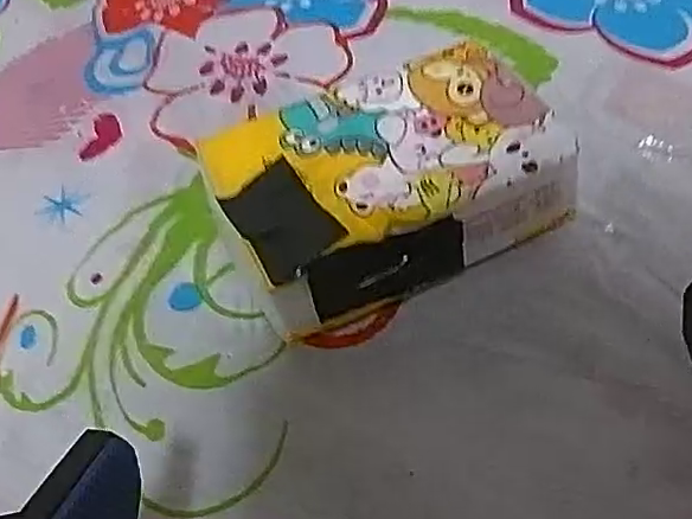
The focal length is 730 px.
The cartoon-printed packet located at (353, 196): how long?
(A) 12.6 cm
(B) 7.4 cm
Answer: (B)
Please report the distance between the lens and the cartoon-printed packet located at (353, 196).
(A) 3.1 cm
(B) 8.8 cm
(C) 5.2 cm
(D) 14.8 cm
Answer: (D)
